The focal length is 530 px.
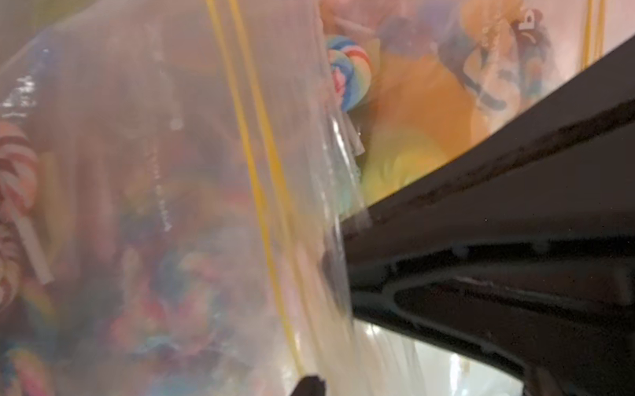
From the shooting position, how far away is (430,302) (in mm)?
103

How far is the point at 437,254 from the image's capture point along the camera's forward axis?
94 millimetres

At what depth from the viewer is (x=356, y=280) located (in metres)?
0.103

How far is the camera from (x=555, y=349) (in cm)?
9.3

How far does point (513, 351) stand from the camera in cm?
9.7

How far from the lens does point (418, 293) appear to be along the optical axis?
0.341 feet

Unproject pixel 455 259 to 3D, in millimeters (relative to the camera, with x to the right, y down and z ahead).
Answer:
(24, 10, 91)

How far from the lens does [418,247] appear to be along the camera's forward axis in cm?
9.0

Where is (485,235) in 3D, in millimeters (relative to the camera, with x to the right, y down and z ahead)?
(26, 5, 82)

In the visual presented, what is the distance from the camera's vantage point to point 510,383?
189 mm

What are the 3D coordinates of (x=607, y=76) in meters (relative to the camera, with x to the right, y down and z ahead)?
(0.049, -0.019, 0.080)

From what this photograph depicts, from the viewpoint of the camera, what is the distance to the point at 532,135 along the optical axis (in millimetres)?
84
